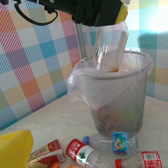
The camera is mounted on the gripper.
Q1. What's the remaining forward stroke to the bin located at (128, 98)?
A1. Approximately 28.0 cm

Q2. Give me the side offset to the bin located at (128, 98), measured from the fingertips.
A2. Right: 8.5 cm

